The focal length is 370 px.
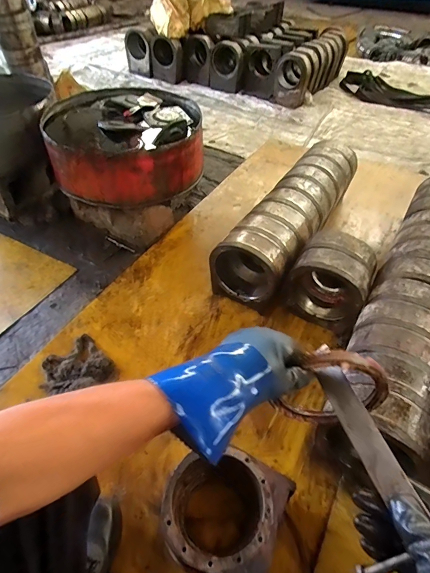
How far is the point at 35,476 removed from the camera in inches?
11.77

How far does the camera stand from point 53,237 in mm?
1377

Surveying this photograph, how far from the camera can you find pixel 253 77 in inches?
93.91

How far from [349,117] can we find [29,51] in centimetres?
177.3

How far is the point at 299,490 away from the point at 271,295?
0.524 meters

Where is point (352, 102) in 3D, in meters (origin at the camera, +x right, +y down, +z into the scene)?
(0.915, -1.228, 2.436)

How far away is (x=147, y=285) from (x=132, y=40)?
1961 mm

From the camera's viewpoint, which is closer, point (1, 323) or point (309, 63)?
point (1, 323)

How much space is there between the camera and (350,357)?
45.2 centimetres

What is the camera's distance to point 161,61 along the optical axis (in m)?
2.419

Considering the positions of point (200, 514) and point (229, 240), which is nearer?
point (200, 514)

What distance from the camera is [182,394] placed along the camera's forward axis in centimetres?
37.2

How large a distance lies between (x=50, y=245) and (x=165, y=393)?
115.5 centimetres

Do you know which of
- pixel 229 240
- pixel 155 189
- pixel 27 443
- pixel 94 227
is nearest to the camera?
pixel 27 443

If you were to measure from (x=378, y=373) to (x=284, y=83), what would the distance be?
2.290 meters

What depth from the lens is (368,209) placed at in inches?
62.90

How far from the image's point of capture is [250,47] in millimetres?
2295

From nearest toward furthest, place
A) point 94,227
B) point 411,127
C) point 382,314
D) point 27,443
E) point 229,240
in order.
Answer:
point 27,443 → point 382,314 → point 229,240 → point 94,227 → point 411,127

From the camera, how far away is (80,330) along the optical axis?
1.091m

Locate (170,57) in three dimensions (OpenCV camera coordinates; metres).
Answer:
(-0.289, -1.478, 2.357)

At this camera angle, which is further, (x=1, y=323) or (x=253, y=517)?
(x=1, y=323)

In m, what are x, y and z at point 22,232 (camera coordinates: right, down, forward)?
(-0.724, -0.202, 1.375)

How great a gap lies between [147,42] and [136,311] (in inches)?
79.08
